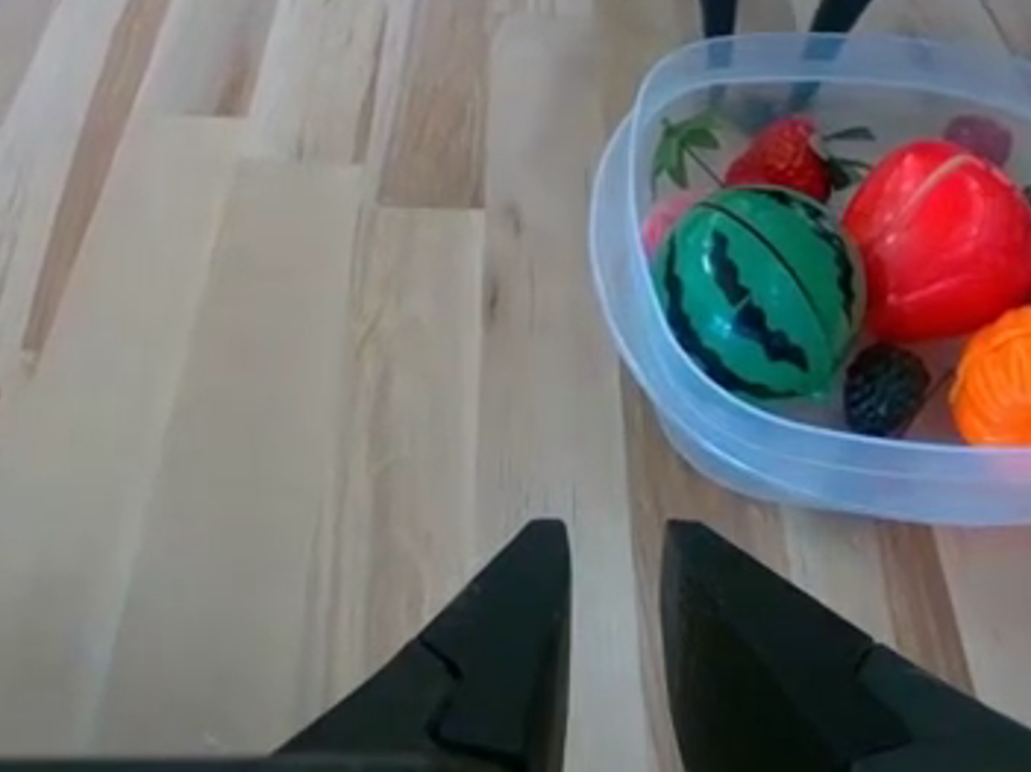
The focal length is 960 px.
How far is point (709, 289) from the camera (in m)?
0.24
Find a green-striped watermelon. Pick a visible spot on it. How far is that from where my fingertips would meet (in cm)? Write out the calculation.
Where the fingertips would meet: at (633, 571), depth ≈ 11.0 cm
Green-striped watermelon: at (762, 295), depth ≈ 23.7 cm
Ahead = object depth − fingertip depth = 23.7 − 11.0 = 12.7 cm
Right of the fingertips ≈ 4.4 cm
Down from the fingertips ≈ -4.6 cm
Straight-line distance = √(ahead² + right² + down²) = √(12.7² + 4.4² + (-4.6)²) = 14.2 cm
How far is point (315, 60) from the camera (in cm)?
37.6
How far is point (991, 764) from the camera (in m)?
0.06
